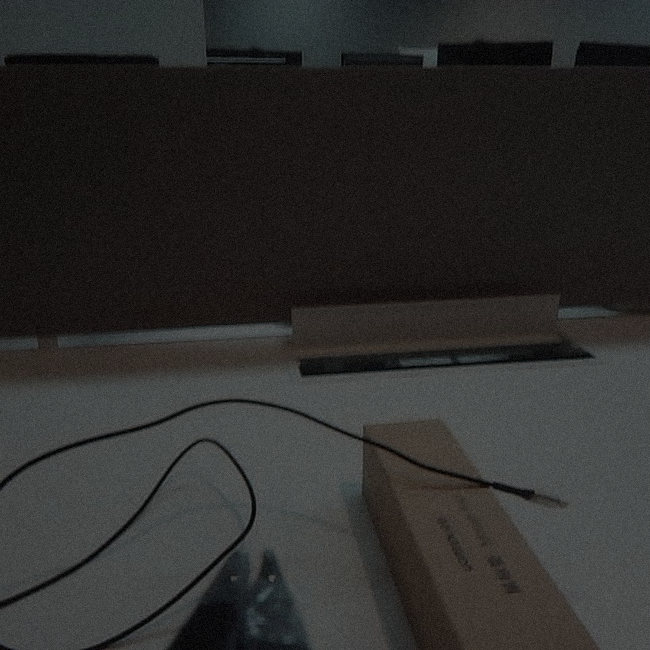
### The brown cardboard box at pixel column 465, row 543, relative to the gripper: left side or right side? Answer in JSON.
{"answer": "right"}

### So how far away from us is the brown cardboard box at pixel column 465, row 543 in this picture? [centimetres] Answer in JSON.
{"answer_cm": 36.2}

